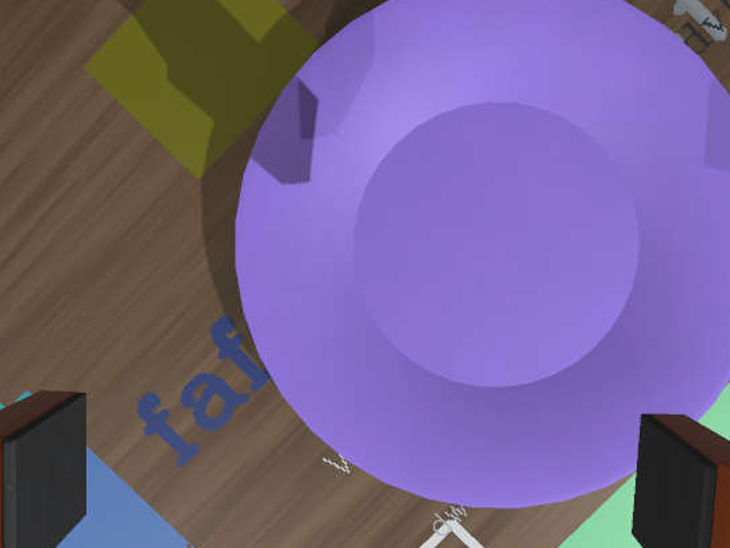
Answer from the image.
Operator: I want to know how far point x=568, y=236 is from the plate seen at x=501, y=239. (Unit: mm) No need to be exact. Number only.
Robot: 22
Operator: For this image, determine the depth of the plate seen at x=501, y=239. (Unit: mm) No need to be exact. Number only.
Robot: 235
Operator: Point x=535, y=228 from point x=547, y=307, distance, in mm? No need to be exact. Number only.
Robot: 26
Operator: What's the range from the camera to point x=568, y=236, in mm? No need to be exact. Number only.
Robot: 234
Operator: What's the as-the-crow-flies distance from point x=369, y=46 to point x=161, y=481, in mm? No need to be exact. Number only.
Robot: 159
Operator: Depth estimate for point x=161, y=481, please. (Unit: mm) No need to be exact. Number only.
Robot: 250
